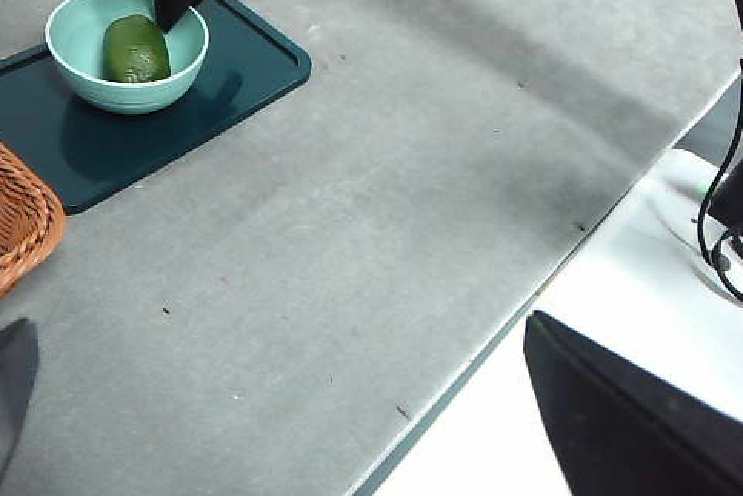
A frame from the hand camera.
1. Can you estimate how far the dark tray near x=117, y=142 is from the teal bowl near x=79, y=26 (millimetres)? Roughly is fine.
about 99 mm
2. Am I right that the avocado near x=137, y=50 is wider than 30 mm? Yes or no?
yes
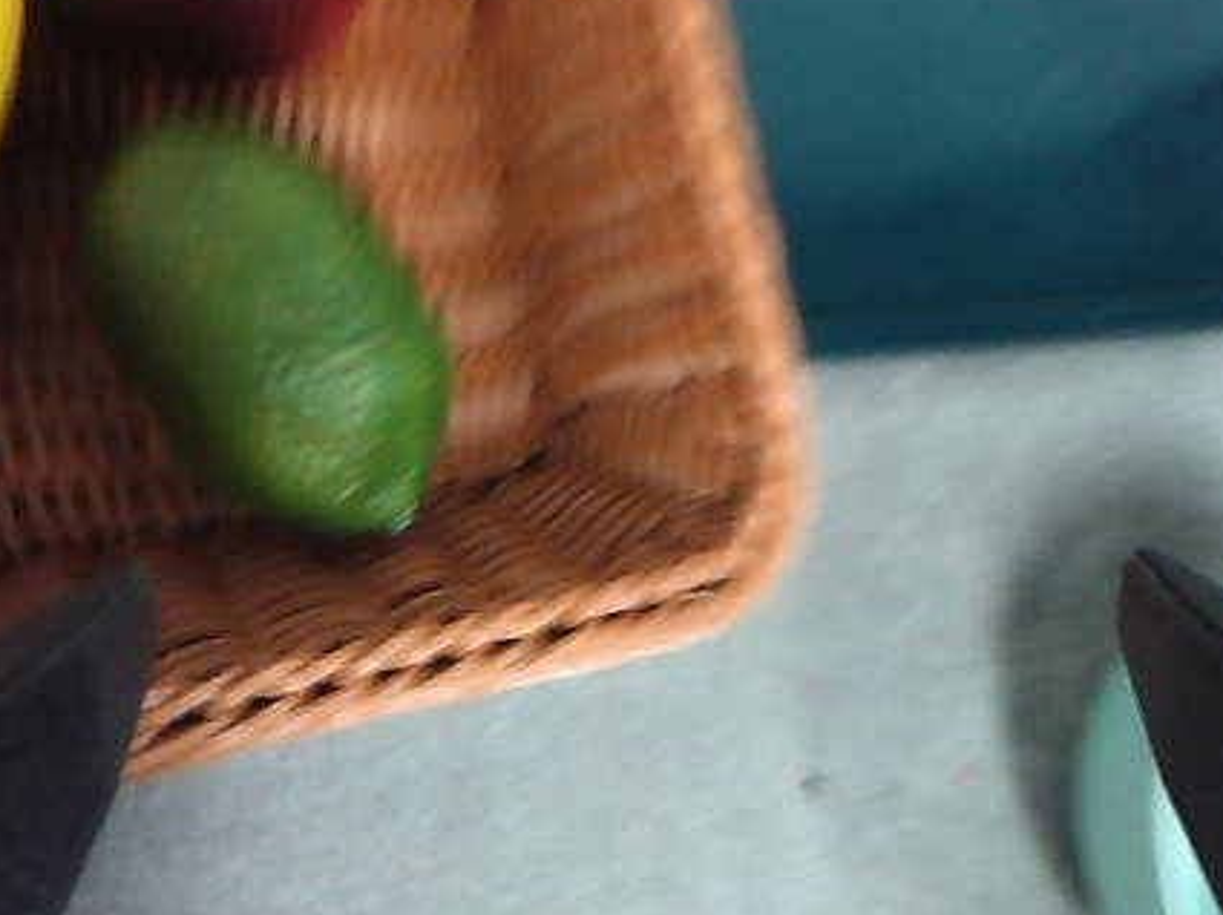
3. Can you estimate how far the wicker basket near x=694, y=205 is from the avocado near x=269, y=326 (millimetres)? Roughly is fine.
about 88 mm
